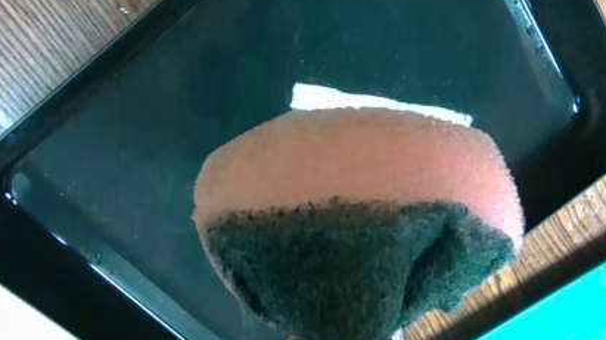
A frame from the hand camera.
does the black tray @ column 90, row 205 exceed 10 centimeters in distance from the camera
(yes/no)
yes
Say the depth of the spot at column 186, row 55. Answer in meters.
Approximately 0.223 meters.
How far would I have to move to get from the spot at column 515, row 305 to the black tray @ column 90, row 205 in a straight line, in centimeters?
About 25.5 centimeters.
